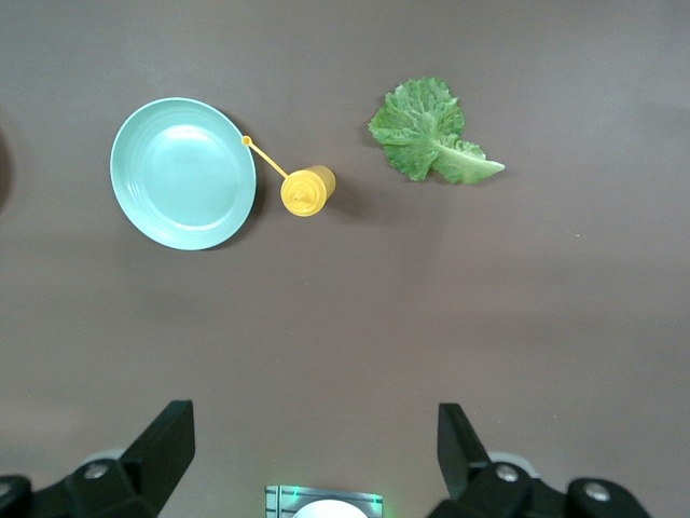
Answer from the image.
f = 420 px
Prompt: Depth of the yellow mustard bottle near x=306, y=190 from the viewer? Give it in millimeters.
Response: 419

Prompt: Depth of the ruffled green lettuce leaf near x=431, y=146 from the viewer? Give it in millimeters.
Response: 527

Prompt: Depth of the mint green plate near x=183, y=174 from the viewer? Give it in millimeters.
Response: 570

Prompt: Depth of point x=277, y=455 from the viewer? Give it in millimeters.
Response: 680

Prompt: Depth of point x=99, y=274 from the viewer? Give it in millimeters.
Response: 622

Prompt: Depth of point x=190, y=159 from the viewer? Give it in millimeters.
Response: 565

